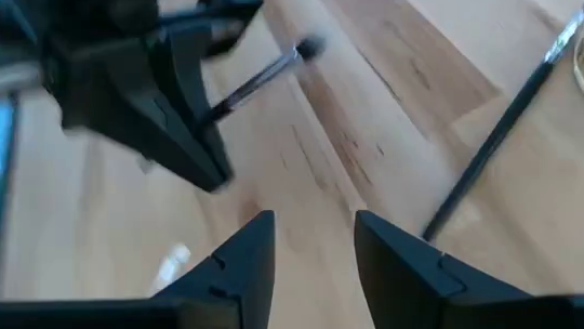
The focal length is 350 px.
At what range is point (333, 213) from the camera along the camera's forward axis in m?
0.190

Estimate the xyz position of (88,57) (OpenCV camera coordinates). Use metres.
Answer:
(-0.078, -0.040, 0.131)

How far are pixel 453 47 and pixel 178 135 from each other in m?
0.158

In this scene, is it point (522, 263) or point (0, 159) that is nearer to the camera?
point (522, 263)

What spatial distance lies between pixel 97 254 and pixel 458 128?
256mm

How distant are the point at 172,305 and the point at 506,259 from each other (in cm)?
15.5

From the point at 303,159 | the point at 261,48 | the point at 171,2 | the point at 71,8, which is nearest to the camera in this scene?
the point at 71,8

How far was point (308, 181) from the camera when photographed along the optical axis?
0.671 ft

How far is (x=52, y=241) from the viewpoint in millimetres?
287

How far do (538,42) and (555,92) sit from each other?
0.102 ft

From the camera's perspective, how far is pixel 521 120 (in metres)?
0.167

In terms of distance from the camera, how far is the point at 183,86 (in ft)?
0.531

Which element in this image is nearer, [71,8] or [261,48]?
[71,8]

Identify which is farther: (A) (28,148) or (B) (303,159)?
(A) (28,148)

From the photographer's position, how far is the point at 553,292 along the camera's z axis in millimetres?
140

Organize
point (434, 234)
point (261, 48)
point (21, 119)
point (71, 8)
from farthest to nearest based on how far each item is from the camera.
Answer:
1. point (21, 119)
2. point (261, 48)
3. point (434, 234)
4. point (71, 8)

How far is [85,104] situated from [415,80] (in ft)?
0.554

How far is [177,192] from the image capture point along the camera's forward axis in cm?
24.7

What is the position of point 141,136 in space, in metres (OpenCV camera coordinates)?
(-0.068, -0.012, 0.157)

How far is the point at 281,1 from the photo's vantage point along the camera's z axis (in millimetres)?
282

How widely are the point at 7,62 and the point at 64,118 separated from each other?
2.9cm

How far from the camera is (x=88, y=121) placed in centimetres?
15.7

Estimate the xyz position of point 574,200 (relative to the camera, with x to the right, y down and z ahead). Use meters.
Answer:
(0.118, 0.015, 0.146)
